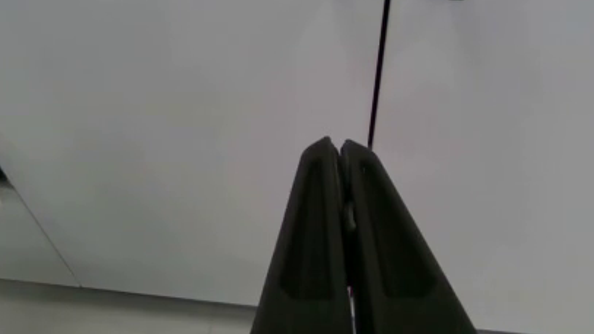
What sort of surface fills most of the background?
The background is mostly filled by smooth, pale panels that resemble cabinet fronts.
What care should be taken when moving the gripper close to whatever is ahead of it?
Approach slowly and avoid scratching the surface.
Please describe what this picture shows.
The picture shows two dark, tapered gripper fingers in front of plain, pale panels separated by a narrow dark gap, with a greyish strip along the bottom.
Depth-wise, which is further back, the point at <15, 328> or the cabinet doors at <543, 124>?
the point at <15, 328>
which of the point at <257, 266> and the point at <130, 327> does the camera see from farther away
the point at <130, 327>
